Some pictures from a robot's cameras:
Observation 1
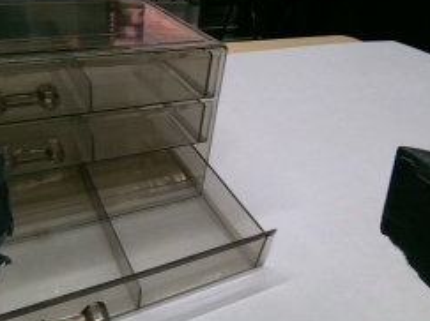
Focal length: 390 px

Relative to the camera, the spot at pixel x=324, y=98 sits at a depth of 44.8 cm.
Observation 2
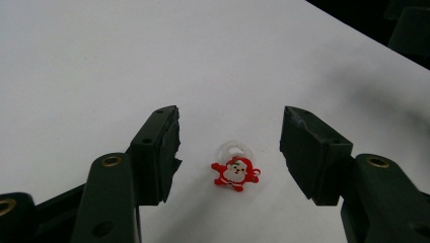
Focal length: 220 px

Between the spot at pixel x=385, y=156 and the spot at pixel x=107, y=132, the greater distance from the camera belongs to the spot at pixel x=385, y=156.
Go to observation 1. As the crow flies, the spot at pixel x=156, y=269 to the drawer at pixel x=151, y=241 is 5.5 cm.
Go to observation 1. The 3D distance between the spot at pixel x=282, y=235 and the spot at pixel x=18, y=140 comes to 16.9 cm.
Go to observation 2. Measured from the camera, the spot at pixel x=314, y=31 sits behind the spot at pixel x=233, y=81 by 9.4 cm.
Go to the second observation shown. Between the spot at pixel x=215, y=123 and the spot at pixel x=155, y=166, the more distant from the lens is the spot at pixel x=215, y=123.
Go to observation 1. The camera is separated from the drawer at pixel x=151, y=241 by 23.2 cm.
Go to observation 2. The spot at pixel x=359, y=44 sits 29.7 cm from the camera.
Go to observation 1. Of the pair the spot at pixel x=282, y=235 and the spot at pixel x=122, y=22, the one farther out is the spot at pixel x=122, y=22.
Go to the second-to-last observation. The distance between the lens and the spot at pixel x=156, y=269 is 17.9 cm.
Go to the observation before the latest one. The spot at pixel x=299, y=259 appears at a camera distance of 24.0 cm.
